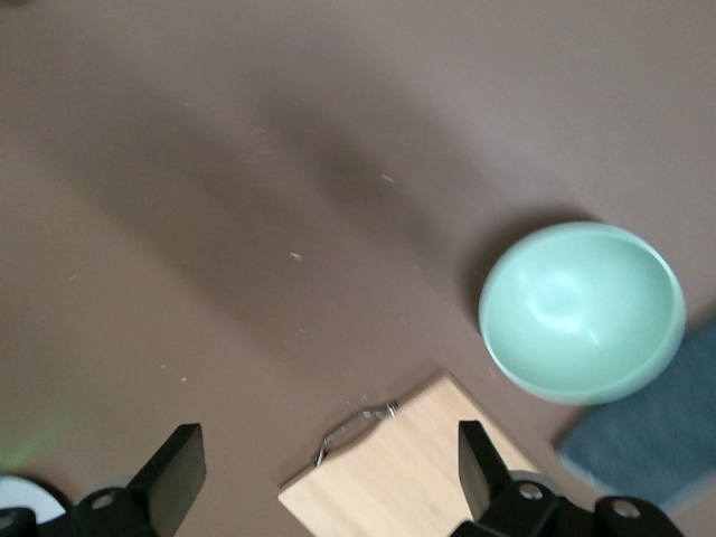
How far does the arm still need to advance before the fingertips are even with the wooden board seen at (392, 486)?
Answer:
The wooden board lies ahead of the gripper tips, along the gripper axis, by 25.3 centimetres.
How far is the wooden board from the tool's pointing line, up or down, in the wrist camera image?
Answer:
In end-effector coordinates, the vertical delta from the gripper's pointing axis to the wooden board is 19.0 centimetres down.
right shift needed to reach the wooden board? Yes or no?
Answer:
Yes.
